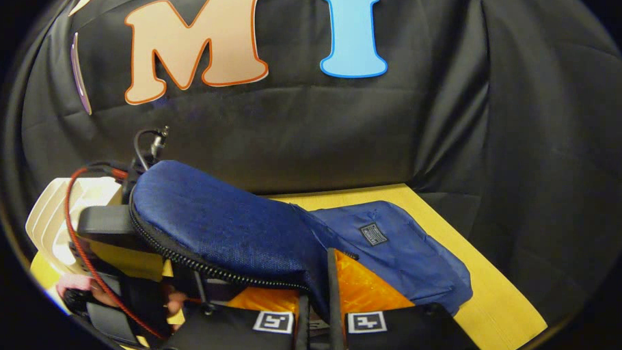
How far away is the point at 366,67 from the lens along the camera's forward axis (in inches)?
17.66

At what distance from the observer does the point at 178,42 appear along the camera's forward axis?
338 millimetres

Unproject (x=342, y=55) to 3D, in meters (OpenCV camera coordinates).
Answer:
(0.071, -0.312, 0.432)

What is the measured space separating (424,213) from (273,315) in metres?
0.509

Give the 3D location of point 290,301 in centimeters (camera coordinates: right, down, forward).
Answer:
(-1.0, 6.8, 8.7)

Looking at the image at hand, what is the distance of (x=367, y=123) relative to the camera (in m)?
0.514

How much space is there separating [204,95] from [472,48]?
789 mm

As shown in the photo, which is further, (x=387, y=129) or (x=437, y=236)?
(x=387, y=129)

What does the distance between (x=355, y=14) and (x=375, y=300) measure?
592 mm

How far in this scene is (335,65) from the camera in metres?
0.442

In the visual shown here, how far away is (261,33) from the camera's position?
0.384 meters

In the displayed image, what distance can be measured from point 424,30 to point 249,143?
1.918ft

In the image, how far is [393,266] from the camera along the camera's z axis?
280mm

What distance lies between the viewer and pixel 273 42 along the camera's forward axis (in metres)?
0.399

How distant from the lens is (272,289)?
97mm

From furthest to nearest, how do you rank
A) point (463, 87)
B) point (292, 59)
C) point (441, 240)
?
point (463, 87) > point (292, 59) > point (441, 240)

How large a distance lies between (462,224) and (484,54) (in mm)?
725

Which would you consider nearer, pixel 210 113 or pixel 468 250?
pixel 468 250

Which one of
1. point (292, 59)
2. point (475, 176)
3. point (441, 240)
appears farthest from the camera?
point (475, 176)

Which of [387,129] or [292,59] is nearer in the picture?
[292,59]

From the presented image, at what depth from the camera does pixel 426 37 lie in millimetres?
416

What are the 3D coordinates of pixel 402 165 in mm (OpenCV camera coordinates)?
(261, -29, 587)

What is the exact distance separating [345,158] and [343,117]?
119 millimetres
